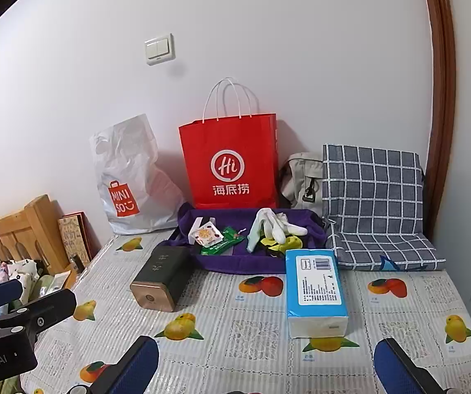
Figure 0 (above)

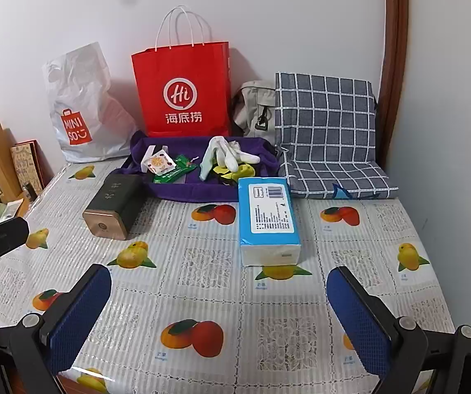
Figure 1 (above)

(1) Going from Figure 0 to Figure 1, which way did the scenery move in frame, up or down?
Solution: up
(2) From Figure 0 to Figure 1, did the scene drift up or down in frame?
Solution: up
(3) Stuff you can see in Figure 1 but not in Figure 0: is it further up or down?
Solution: down
